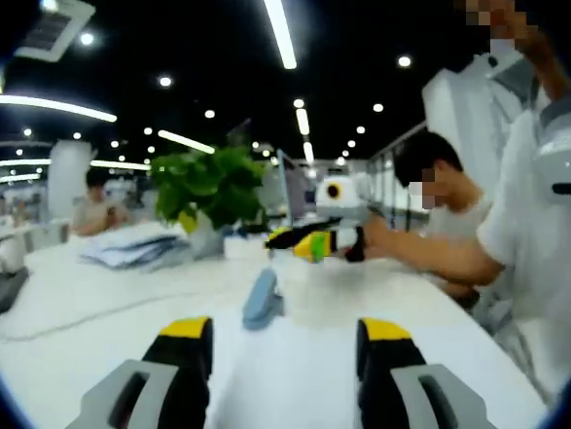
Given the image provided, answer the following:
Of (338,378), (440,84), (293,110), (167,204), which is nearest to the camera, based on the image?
(338,378)

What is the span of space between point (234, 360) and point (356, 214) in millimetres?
256

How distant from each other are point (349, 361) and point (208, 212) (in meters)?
0.378

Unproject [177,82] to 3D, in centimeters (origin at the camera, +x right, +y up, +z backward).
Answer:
(-179.9, 222.0, -258.1)

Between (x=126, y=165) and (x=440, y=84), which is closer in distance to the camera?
(x=440, y=84)

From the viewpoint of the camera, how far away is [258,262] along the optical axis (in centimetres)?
43.2

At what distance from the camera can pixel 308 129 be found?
505.3cm

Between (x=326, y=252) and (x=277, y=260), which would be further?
(x=277, y=260)

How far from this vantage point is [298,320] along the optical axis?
0.216m

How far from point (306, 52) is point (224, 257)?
115.97 inches

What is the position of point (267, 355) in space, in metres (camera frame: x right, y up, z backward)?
(-0.017, -0.128, -0.157)

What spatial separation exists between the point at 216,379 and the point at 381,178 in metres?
6.242

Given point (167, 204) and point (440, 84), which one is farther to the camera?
point (440, 84)

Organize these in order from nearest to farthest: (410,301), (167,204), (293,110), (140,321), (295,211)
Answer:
(140,321) < (410,301) < (167,204) < (295,211) < (293,110)

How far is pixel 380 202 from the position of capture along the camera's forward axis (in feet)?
18.266

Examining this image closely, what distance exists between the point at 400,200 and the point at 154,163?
206.40 inches

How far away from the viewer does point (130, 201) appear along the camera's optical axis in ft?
13.778

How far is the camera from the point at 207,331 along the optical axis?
9.0cm

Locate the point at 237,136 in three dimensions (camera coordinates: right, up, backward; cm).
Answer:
(-43.3, 70.7, -175.6)

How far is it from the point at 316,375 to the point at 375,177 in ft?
21.166

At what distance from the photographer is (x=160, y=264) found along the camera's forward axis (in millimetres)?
372

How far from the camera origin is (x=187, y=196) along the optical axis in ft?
1.372

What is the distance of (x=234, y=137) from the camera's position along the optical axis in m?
1.790
